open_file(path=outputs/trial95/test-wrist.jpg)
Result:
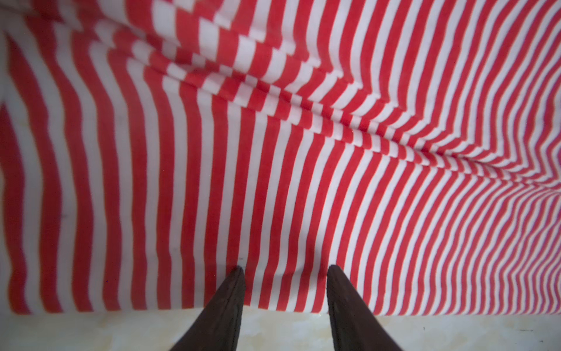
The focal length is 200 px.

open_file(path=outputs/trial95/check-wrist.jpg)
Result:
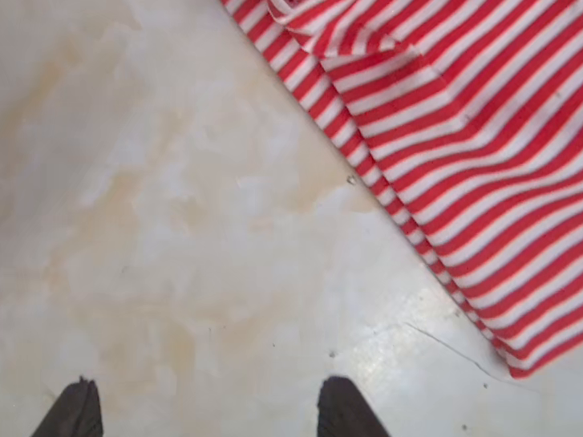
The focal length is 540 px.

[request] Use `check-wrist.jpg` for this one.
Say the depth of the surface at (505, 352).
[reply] Approximately 237 millimeters.
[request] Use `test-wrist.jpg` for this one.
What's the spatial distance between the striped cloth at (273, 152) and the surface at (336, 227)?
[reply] Just about 49 millimeters.
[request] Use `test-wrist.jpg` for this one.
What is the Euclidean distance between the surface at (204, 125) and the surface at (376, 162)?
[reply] It's about 79 millimeters.
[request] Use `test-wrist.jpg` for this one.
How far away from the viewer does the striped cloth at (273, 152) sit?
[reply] It's roughly 83 millimeters from the lens.
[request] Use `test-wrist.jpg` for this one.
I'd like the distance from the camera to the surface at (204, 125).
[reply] Roughly 75 millimeters from the viewpoint.
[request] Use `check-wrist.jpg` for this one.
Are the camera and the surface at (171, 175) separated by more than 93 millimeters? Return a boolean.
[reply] True
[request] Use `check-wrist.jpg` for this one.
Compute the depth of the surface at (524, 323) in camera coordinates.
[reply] About 231 millimeters from the camera.
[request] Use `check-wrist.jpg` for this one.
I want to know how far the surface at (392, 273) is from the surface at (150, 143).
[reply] It's about 108 millimeters.
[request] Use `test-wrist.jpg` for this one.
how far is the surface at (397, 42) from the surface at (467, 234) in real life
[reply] 114 millimeters
